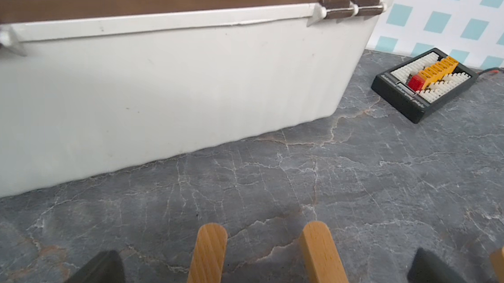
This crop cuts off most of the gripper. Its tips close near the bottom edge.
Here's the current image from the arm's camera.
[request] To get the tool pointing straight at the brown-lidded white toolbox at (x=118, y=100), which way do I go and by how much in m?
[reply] Left: 0.088 meters, up: 0.006 meters.
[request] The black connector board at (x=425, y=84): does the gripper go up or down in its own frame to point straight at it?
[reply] Down.
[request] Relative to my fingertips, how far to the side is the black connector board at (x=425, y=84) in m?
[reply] Right: 0.188 meters.
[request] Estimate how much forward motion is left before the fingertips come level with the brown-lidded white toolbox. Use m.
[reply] 0.100 meters.
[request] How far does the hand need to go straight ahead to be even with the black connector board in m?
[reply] 0.255 meters.
